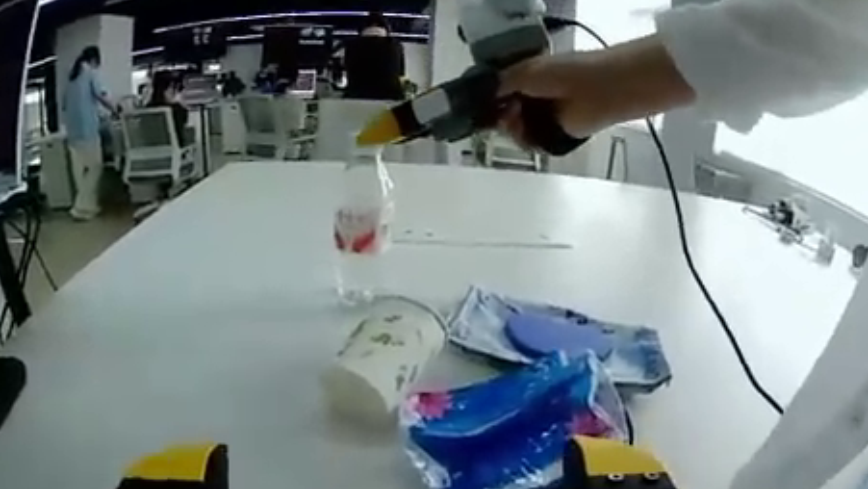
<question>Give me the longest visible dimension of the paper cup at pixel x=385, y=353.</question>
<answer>9.9 centimeters</answer>
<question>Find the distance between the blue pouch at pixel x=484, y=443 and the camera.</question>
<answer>22.9 centimeters</answer>
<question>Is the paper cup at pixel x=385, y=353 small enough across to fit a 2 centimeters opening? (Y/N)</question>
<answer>N</answer>
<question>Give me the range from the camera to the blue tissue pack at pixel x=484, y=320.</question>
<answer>38.9 centimeters</answer>
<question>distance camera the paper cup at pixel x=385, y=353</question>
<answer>26.4 centimeters</answer>
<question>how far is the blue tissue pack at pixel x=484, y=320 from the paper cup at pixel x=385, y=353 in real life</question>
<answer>15.6 centimeters</answer>
